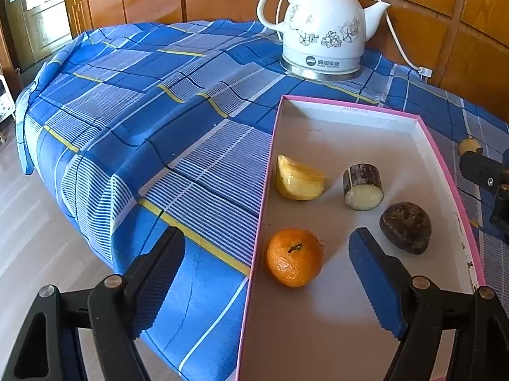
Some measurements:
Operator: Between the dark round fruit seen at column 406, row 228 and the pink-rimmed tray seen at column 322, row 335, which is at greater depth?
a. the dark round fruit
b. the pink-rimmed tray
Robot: a. the dark round fruit
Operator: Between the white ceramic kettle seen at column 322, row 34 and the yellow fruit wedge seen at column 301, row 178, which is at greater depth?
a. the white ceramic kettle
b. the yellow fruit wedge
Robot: a. the white ceramic kettle
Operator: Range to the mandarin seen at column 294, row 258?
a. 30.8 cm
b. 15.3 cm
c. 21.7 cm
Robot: b. 15.3 cm
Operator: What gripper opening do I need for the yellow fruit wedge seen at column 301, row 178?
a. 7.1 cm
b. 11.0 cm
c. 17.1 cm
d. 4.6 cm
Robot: d. 4.6 cm
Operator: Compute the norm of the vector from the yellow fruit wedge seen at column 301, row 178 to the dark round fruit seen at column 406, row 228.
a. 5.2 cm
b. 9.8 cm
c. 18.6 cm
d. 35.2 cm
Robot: b. 9.8 cm
